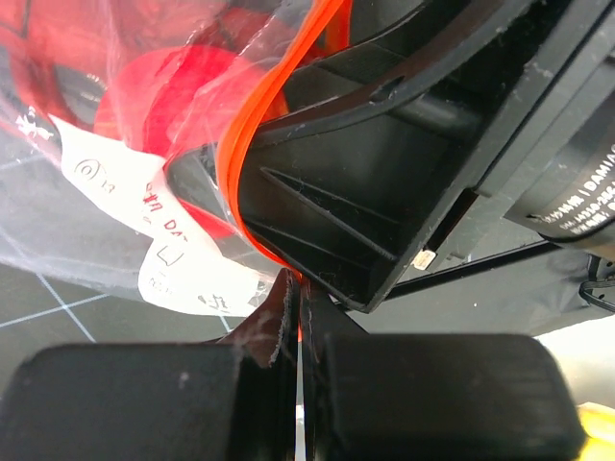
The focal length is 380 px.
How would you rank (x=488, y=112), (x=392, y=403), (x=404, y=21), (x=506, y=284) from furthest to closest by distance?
(x=506, y=284), (x=404, y=21), (x=488, y=112), (x=392, y=403)

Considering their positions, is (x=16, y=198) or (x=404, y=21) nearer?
(x=404, y=21)

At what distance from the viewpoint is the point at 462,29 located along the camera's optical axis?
73 millimetres

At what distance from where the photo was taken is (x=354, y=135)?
0.097 meters

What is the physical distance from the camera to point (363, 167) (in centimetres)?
10.2

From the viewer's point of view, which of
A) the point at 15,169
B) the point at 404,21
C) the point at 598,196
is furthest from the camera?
the point at 15,169

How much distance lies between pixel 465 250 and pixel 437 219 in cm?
4.0

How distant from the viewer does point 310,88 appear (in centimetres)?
17.4

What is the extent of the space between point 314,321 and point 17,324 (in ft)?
0.975

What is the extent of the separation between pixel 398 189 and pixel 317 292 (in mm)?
39

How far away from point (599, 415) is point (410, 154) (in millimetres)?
517

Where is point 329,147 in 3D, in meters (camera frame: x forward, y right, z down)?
(0.101, 0.006, -0.023)

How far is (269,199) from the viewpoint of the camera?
0.123 m

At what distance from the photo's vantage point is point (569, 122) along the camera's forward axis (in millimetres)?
80

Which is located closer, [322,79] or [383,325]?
[322,79]

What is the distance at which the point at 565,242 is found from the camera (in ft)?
0.423

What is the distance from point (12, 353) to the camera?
0.977 feet

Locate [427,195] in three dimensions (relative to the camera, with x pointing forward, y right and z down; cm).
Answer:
(9.6, 3.0, -1.0)

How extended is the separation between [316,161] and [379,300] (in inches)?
1.80

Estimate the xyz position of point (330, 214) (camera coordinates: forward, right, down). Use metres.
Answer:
(0.108, 0.006, -0.005)

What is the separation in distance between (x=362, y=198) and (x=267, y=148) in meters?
0.031

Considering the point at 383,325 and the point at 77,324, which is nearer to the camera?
the point at 77,324

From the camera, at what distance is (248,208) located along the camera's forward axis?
12.9 cm
